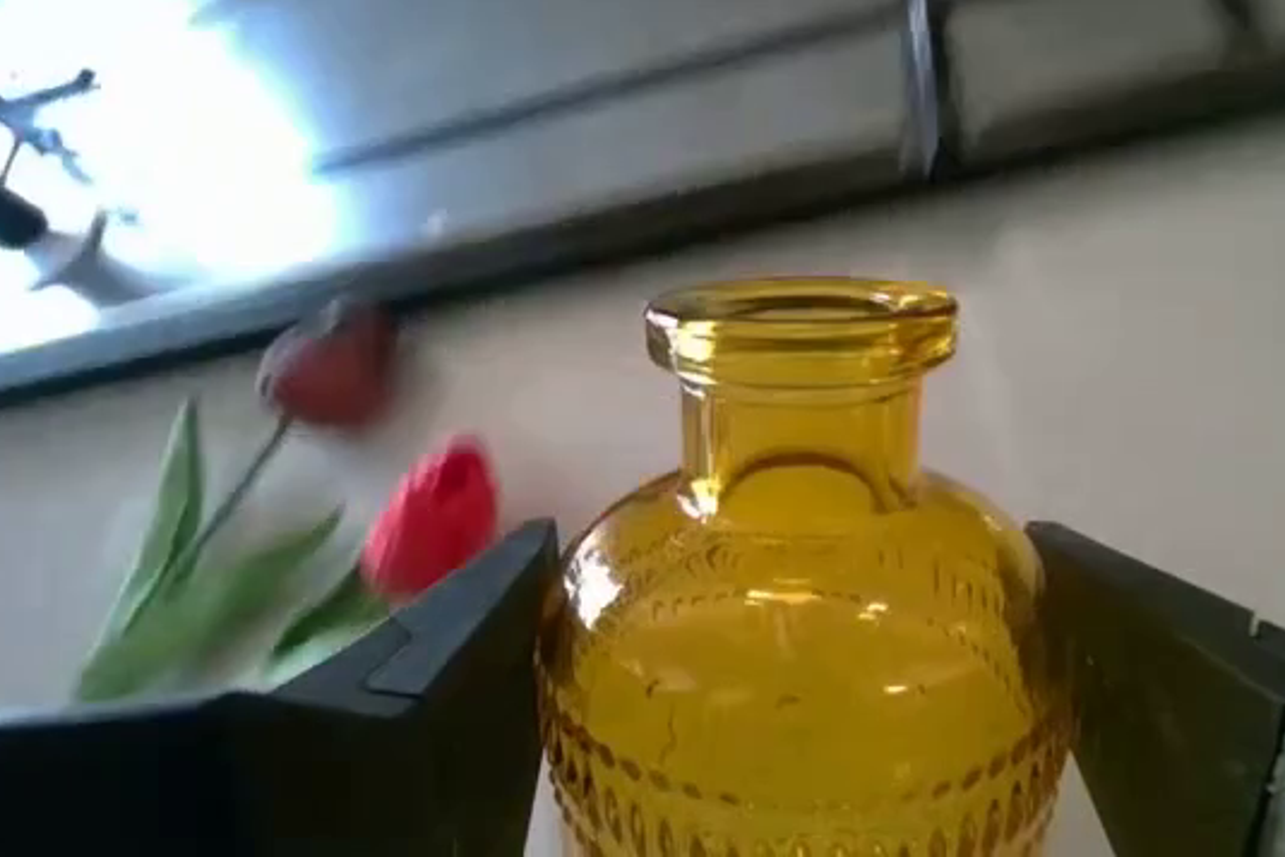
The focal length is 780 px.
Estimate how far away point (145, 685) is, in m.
0.232
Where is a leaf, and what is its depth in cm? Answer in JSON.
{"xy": [219, 603], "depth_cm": 24.1}
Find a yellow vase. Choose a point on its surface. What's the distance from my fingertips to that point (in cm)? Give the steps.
Where the fingertips would meet: pixel (825, 557), depth ≈ 10.9 cm
Yellow vase: pixel (801, 699), depth ≈ 7.1 cm
Forward = object depth − fingertip depth = 7.1 − 10.9 = -3.8 cm
Right of the fingertips ≈ -0.6 cm
Down from the fingertips ≈ 0.7 cm
Straight-line distance = √(forward² + right² + down²) = √((-3.8)² + (-0.6)² + 0.7²) = 3.9 cm
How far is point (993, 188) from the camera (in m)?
0.250
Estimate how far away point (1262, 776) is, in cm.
6.1
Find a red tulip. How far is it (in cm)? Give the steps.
Location: (433, 529)
Edge pixels: (361, 565), (491, 479)
Span in pixels = √((491 − 361)² + (565 − 479)²) = 156 px
True span ≈ 4.4 cm
Distance from the camera = focal length × true span ÷ span in pixels = 780 × 4.4 ÷ 156 = 22.0 cm
